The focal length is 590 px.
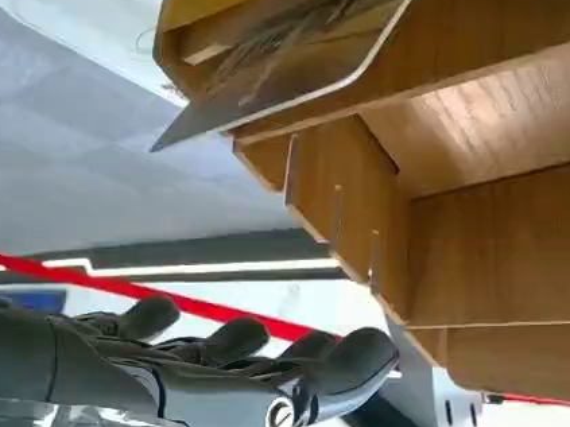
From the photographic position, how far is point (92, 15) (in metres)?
0.200

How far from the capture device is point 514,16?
11.9 cm

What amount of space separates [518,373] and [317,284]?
3.340m

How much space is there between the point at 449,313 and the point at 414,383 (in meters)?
1.104

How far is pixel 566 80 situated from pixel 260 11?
0.301ft

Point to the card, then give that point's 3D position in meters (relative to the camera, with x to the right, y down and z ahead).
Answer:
(301, 55), at (0.003, -0.029, 0.108)

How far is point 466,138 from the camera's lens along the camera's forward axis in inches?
7.88

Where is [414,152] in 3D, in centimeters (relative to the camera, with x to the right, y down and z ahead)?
(4.6, -2.2, 21.5)

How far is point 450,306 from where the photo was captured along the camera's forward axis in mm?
210

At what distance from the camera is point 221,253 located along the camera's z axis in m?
3.863

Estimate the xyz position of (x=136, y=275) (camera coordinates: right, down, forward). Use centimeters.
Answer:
(-108.8, 45.2, 420.2)

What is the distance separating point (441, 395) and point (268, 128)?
3.887 feet

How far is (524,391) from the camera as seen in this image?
214 millimetres

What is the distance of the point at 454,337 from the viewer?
23.7 centimetres

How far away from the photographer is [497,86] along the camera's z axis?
7.03 inches
